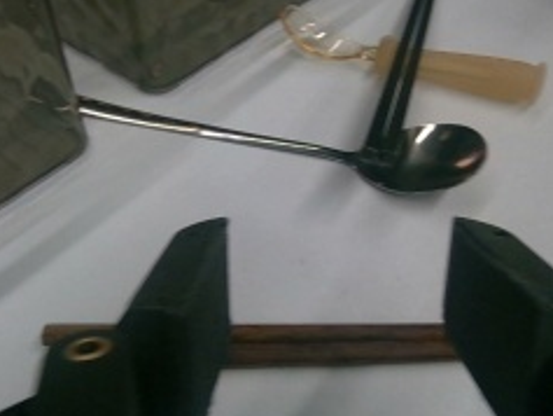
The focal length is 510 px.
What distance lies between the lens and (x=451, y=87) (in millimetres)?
243

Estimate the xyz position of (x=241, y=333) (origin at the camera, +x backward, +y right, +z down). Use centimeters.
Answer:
(-15.6, -1.1, 3.9)

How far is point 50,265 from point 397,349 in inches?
4.61

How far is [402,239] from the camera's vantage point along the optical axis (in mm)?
185

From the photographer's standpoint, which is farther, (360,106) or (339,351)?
(360,106)

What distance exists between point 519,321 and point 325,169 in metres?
0.137

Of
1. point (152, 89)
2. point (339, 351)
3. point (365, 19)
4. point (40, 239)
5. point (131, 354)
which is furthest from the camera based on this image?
point (365, 19)

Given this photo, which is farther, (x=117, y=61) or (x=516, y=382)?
(x=117, y=61)

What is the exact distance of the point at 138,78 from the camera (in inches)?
8.84

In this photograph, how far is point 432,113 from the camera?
23.4 cm

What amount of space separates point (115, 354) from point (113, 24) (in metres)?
0.181

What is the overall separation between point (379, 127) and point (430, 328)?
73 mm

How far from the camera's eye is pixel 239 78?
0.791ft

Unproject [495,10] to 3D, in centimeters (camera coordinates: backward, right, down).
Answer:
(-30.1, 13.2, -11.8)

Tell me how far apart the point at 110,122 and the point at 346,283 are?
0.121 m

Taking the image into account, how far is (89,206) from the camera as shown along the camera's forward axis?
187mm

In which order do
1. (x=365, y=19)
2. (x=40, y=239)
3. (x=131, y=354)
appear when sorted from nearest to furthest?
1. (x=131, y=354)
2. (x=40, y=239)
3. (x=365, y=19)

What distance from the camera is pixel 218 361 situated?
87 mm

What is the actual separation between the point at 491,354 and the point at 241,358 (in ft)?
0.283

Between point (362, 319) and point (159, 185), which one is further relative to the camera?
point (159, 185)

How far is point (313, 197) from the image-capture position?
196 millimetres

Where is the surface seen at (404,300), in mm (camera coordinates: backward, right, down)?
(-169, 44, 31)

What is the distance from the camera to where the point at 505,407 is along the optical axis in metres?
0.077
